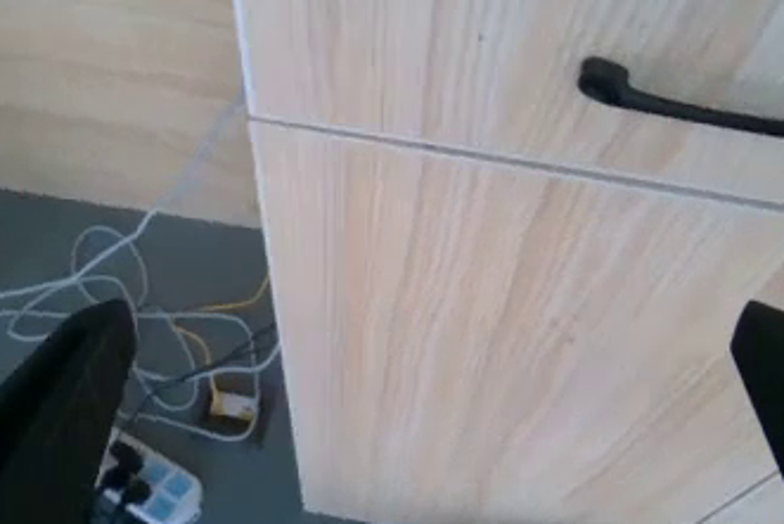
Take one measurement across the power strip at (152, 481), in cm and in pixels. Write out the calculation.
True size ≈ 8.2 cm
Opposite edges: (132, 515), (167, 458)
Apparent size = √((167 - 132)² + (515 - 458)²) = 67 px
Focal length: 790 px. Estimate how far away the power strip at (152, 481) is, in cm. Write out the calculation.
Distance = focal length × true size / apparent size = 790 × 8.2 / 67 = 96.7 cm
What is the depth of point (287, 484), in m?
1.057
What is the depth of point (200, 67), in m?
0.947
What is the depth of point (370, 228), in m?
0.469
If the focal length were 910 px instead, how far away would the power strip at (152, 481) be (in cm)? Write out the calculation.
Distance = focal length × true size / apparent size = 910 × 8.2 / 67 = 111.4 cm
